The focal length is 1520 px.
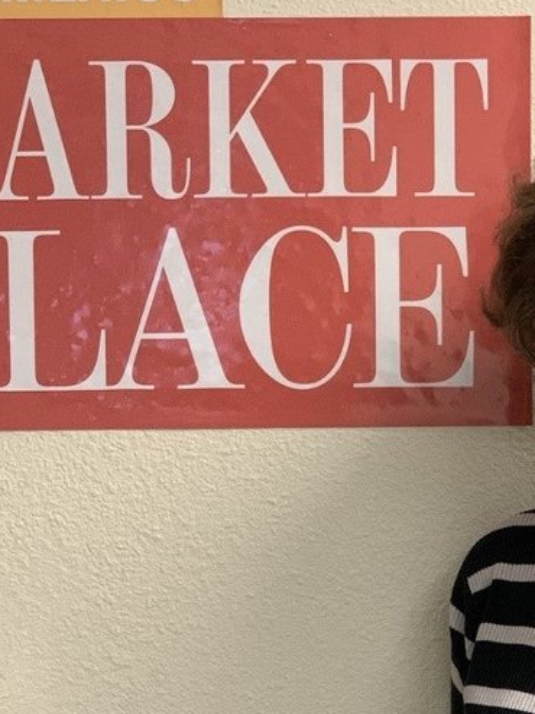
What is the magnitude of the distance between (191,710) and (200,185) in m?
0.50

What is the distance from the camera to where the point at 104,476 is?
144 cm

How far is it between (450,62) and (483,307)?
0.23 metres

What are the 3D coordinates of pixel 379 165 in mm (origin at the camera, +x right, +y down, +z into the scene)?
(105, -178, 1427)

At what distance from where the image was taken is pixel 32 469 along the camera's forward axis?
1.44 m

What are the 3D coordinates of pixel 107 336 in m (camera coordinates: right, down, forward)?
(-0.15, -0.02, 1.43)

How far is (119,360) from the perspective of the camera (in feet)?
4.70

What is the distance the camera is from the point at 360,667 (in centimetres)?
143

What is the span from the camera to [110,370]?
1.43 m

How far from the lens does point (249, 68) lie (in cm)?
143

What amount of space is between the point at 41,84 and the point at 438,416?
0.48 m

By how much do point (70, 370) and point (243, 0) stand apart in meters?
0.38

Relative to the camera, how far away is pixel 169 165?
144 cm

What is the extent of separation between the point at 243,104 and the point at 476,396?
1.14 feet

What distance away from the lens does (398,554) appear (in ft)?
4.71

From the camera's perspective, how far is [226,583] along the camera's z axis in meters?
1.44

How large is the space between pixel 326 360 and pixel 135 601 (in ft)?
0.96

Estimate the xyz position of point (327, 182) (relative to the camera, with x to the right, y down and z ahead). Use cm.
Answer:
(6, -16, 143)
